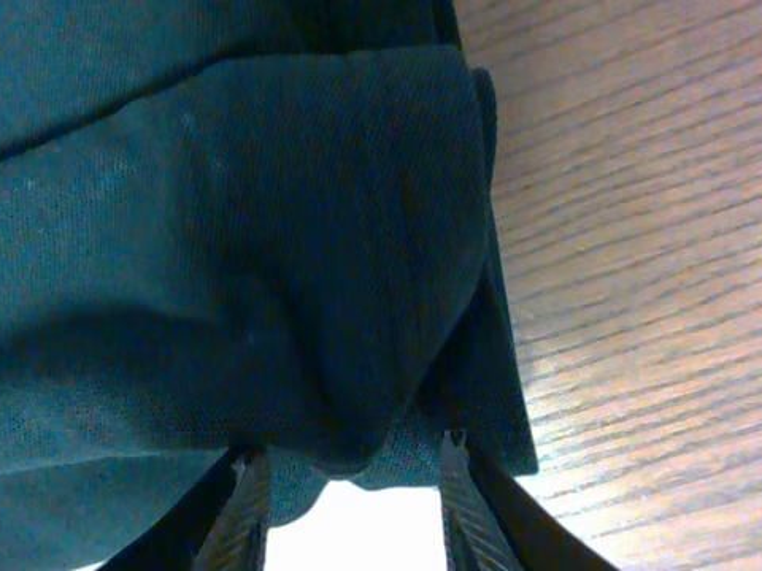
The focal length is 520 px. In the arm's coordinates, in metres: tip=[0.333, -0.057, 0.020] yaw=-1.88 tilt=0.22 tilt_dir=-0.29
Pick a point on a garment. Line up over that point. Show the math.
Garment: at (323, 318)
Where the gripper would land: (350, 450)
Offset right in the picture ≈ -0.005 m
Offset up in the picture ≈ 0.027 m
Picture right, in the arm's axes = (cos(yaw), sin(yaw)) = (cos(-1.88), sin(-1.88)) = (-0.304, -0.953)
Picture up, in the arm's axes = (-sin(yaw), cos(yaw)) = (0.953, -0.304)
Move = offset right * picture right + offset up * picture up = -0.005 * (-0.304, -0.953) + 0.027 * (0.953, -0.304) = (0.027, -0.003) m
New position = tip + move = (0.333, -0.057) + (0.027, -0.003) = (0.360, -0.060) m
Distance to move = sqrt(0.027^2 + (-0.003)^2) = 0.027 m
Lined up before the move (within 0.02 m)? 0.027 >= 0.02, so no
